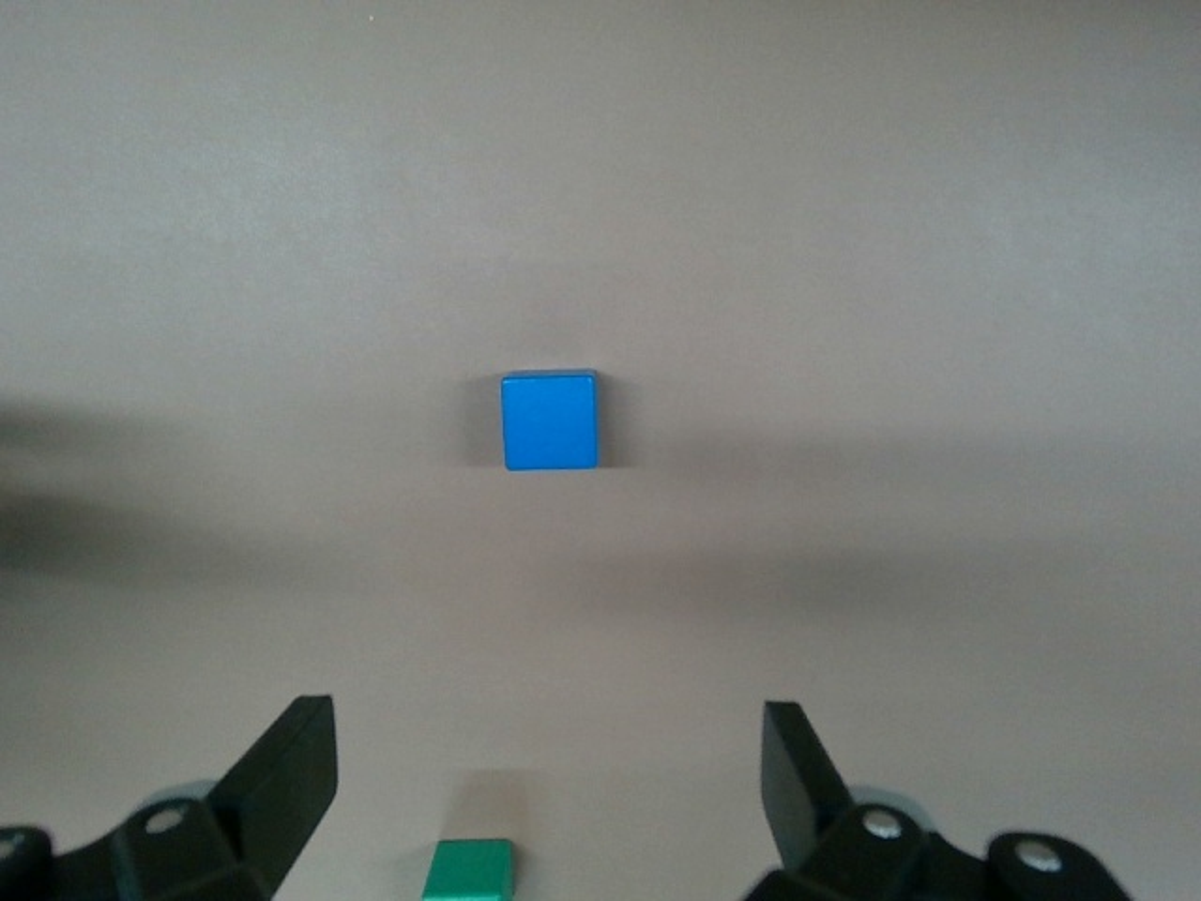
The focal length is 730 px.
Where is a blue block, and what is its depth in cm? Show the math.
Location: (548, 419)
Endpoints: (548, 371), (551, 469)
Size in the image = √((551 − 548)² + (469 − 371)²) = 98 px
True size ≈ 5.1 cm
Distance from the camera = focal length × true size / size in the image = 730 × 5.1 / 98 = 38.0 cm
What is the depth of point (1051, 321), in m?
0.426
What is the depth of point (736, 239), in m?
0.412
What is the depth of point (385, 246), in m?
0.408
